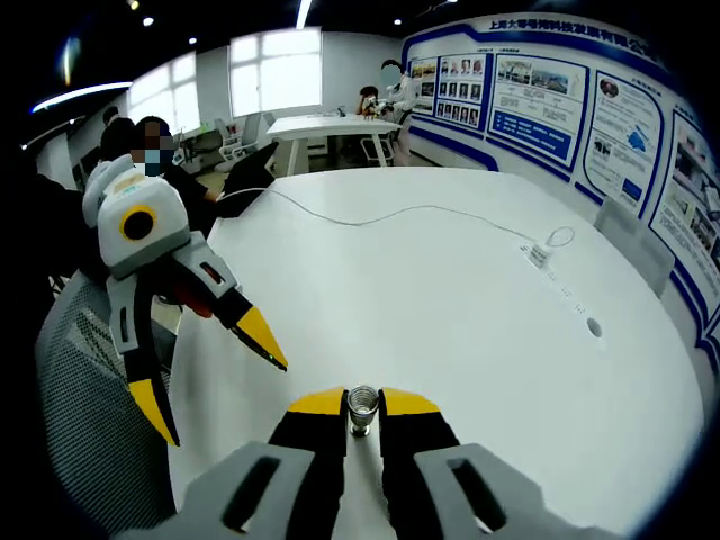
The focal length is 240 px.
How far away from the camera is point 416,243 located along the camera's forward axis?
0.38m

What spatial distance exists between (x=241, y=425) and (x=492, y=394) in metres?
0.24

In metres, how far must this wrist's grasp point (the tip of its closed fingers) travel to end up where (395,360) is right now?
0.11

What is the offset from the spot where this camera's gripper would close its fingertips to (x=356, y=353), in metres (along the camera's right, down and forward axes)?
(-0.013, 0.014, 0.108)

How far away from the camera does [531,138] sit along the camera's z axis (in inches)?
60.60

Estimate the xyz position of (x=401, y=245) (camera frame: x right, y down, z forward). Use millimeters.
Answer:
(58, -53, 373)

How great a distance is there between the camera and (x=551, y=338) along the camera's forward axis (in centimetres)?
24.0

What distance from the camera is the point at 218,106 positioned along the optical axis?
273.2 centimetres

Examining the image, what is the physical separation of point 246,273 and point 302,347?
154 millimetres

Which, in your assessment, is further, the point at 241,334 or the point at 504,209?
the point at 504,209

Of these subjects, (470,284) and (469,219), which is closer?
(470,284)

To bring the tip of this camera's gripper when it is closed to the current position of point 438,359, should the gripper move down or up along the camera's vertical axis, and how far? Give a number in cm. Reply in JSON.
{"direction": "down", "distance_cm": 2.2}

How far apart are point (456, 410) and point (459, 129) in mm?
3270

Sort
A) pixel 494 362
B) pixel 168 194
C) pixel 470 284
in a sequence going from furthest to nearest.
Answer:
pixel 470 284 → pixel 494 362 → pixel 168 194

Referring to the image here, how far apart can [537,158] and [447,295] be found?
2288mm

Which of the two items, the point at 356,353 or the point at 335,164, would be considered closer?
the point at 356,353

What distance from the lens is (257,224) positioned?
421 mm

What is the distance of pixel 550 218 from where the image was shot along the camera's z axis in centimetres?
52.7

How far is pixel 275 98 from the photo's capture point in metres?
2.96

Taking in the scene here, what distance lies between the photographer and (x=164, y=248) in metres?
0.13

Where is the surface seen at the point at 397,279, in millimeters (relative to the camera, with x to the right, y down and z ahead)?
(44, 1, 315)

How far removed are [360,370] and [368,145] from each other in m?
2.27

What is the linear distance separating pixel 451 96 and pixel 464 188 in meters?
2.92

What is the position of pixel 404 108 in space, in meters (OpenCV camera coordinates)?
(0.377, -1.618, 1.811)

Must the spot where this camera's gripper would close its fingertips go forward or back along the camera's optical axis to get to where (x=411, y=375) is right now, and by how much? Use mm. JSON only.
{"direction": "forward", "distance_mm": 90}

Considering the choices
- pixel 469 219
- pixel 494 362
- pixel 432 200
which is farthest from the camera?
pixel 432 200

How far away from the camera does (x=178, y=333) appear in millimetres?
231
